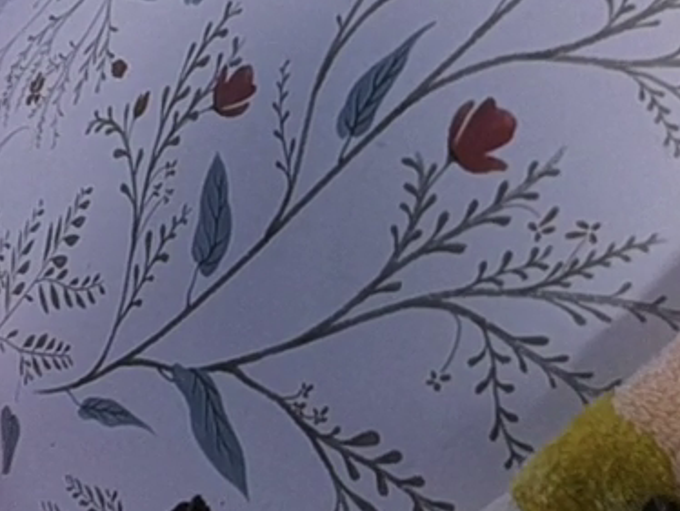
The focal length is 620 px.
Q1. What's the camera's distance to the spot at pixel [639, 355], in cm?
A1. approximately 9.9 centimeters

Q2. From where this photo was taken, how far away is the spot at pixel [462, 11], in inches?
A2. approximately 4.9 inches

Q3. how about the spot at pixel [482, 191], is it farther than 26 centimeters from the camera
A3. no

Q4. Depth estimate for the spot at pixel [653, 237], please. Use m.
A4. approximately 0.099 meters

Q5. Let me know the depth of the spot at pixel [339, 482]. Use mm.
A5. approximately 132 millimeters

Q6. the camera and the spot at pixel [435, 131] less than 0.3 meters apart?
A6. yes

